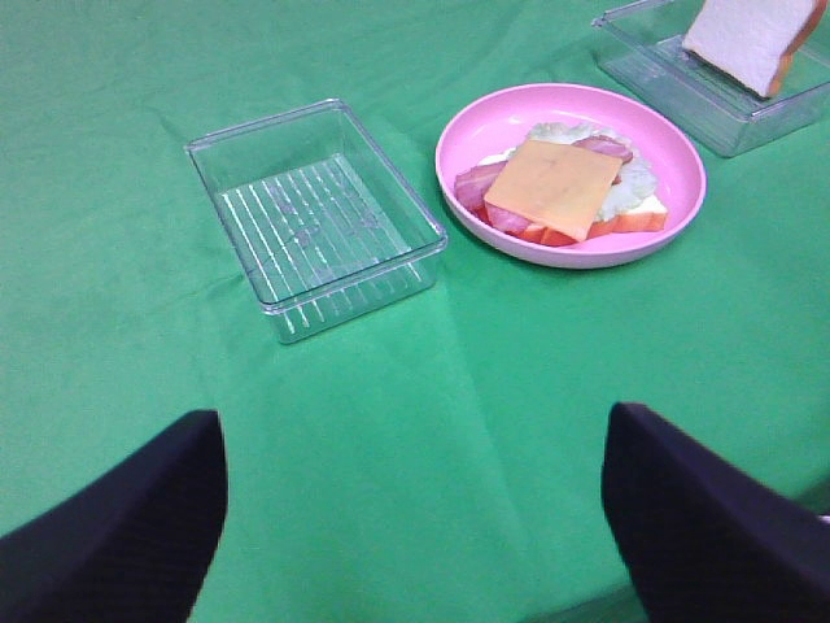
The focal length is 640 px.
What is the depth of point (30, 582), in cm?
6.6
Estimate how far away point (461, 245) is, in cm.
49.5
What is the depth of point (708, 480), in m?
0.089
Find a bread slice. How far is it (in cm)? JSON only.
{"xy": [750, 39], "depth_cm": 61.0}
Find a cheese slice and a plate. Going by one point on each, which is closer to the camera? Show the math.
Cheese slice: pixel (554, 184), depth ≈ 49.3 cm
Plate: pixel (494, 123), depth ≈ 57.3 cm
Compare the depths: 49.3 < 57.3
Closer: cheese slice
